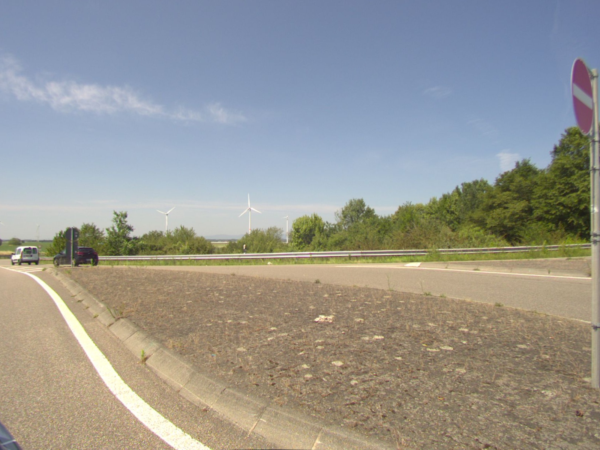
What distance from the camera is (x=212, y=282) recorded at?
951cm

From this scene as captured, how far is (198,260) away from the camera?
25717 mm

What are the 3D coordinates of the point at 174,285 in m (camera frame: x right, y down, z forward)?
(-3.22, 1.49, 9.36)

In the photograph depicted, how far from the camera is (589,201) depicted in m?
29.8

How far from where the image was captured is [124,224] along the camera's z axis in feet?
127

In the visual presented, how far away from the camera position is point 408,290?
9.29 metres

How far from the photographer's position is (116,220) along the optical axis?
126 ft

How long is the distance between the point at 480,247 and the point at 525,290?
15.9 metres

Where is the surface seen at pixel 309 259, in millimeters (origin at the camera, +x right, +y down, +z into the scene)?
(610, 2220, 24901)

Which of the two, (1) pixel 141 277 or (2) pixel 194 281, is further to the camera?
(1) pixel 141 277

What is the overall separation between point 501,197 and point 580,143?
21.5 ft

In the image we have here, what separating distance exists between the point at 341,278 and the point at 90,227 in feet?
162

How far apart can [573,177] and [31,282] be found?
34996 mm

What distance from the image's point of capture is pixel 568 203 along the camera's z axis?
29.4 metres

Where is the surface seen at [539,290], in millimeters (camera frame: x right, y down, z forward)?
(5518, 1464, 9064)

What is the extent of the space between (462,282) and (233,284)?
6.11 meters

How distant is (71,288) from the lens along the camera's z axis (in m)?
9.91

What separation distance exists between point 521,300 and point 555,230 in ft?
93.4

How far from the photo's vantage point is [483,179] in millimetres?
75770

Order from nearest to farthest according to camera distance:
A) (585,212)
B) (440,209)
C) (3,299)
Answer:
(3,299), (585,212), (440,209)

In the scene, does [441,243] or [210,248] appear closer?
[441,243]

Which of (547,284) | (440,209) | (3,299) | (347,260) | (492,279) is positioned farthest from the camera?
(440,209)

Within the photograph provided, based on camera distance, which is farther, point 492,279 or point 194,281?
point 492,279
